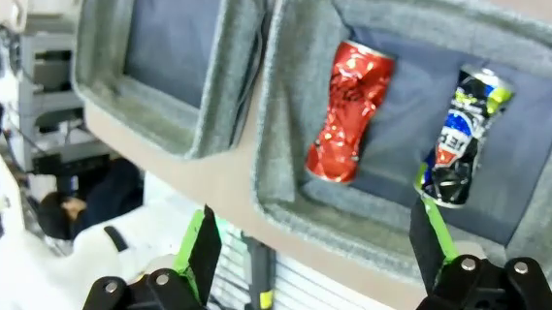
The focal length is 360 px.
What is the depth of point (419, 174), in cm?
29.3
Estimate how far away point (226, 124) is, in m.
0.380
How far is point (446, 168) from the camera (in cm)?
25.6
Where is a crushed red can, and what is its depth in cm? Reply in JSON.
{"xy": [361, 74], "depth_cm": 27.8}
